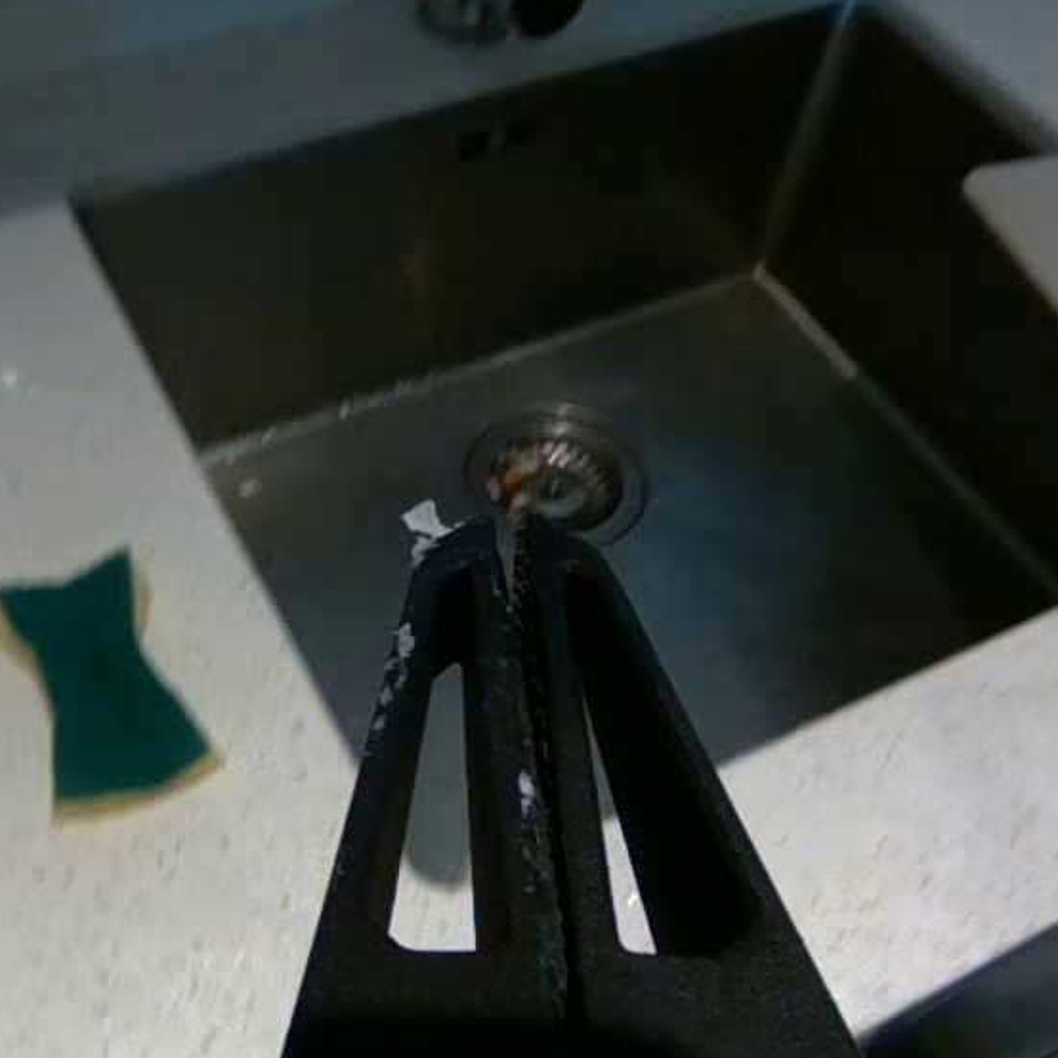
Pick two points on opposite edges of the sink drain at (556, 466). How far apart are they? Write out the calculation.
Real size ~ 11.6 cm
Opposite edges: (475, 442), (645, 493)
Size in the image = sqrt((645 - 475)**2 + (493 - 442)**2) = 177 px
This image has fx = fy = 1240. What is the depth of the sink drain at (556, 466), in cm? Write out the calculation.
Distance from the camera = focal length * real size / size in the image = 1240 * 11.6 / 177 = 81.3 cm
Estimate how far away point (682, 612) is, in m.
0.753
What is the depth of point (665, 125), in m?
0.757
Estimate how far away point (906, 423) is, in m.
0.834
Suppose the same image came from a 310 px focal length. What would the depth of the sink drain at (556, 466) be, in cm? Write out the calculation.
Distance from the camera = focal length * real size / size in the image = 310 * 11.6 / 177 = 20.3 cm
